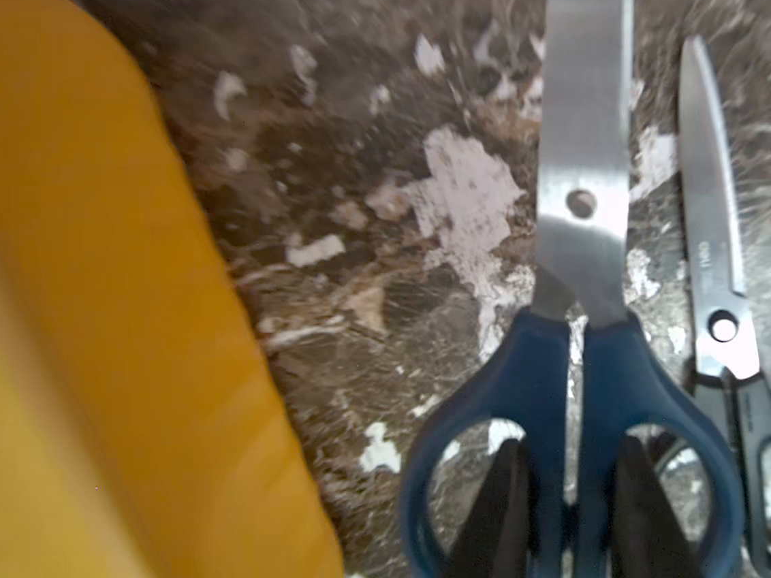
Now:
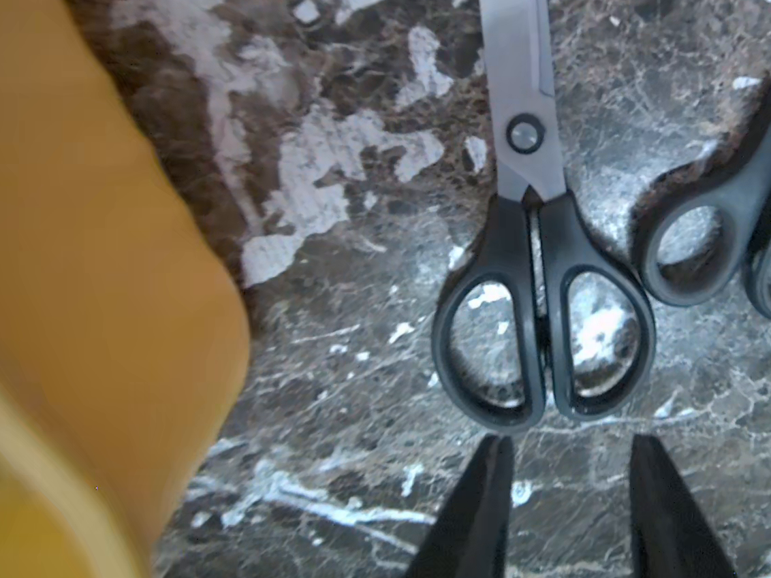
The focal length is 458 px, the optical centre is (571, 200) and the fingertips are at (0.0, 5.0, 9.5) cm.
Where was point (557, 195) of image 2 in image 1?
[751, 375]
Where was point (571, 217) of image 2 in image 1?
[763, 392]
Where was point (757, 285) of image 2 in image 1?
out of view
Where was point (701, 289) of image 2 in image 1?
out of view
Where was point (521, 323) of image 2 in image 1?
[722, 487]
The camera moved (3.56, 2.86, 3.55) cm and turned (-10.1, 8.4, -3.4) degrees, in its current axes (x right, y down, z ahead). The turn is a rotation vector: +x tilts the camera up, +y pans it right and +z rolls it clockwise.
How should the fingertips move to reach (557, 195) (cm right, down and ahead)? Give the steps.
Same point in image 1: (751, 375)
Lens distortion: small
Without the rotation = (751, 375) rotated by (10.1, -8.4, 3.4) degrees = (663, 290)
Shift in x = 663 - 557 = 106 px
Pixels from centre = 663 - 571 = 92 px
Depth = (focal length · move right - pixels from centre · move ahead) / shift = (458 · 3.56 - 92 · 3.55) / 106 = (1630.48 - 326.6) / 106 = 1303.88 / 106 = 12.3 cm
Right of the camera = (x - centre x) · depth / focal length = (557 - 571) · 12.3 / 458 = -0.4 cm
Down from the camera = (y - centre y) · depth / focal length = (195 - 200) · 12.3 / 458 = -0.1 cm
From the fingertips = (right, down, depth) - fingertips = (-0.4, -0.1, 12.3) - (0.0, 5.0, 9.5) = (-0.4, -5.1, 2.8) cm
Is that point where the fingertips would close? no
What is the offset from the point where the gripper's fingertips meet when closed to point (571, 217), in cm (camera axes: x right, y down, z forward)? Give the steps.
Same point in image 1: (763, 392)
Lens distortion: small
Without the rotation = (763, 392) rotated by (10.1, -8.4, 3.4) degrees = (672, 304)
Shift in x = 672 - 571 = 101 px
Pixels from centre = 672 - 571 = 101 px
Depth = (focal length · move right - pixels from centre · move ahead) / shift = (458 · 3.56 - 101 · 3.55) / 101 = (1630.48 - 358.55) / 101 = 1271.93 / 101 = 12.6 cm
Right of the camera = (x - centre x) · depth / focal length = (571 - 571) · 12.6 / 458 = 0.0 cm
Down from the camera = (y - centre y) · depth / focal length = (217 - 200) · 12.6 / 458 = 0.5 cm
From the fingertips = (right, down, depth) - fingertips = (0.0, 0.5, 12.6) - (0.0, 5.0, 9.5) = (0.0, -4.5, 3.1) cm
Is that point where the fingertips would close? no
